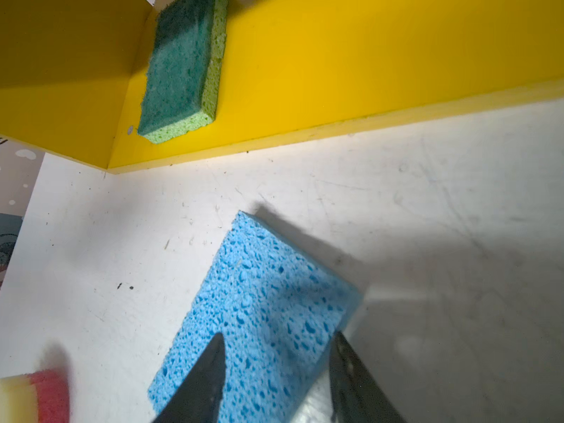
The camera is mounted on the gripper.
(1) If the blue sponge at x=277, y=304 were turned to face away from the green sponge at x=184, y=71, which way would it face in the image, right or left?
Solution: right
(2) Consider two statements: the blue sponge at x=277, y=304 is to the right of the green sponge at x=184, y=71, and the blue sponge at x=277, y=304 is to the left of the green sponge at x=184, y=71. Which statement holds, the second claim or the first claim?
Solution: the first claim
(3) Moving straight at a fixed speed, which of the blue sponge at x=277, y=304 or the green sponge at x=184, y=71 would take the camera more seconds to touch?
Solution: the green sponge
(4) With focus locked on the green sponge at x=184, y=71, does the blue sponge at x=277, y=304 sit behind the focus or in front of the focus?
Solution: in front of the focus
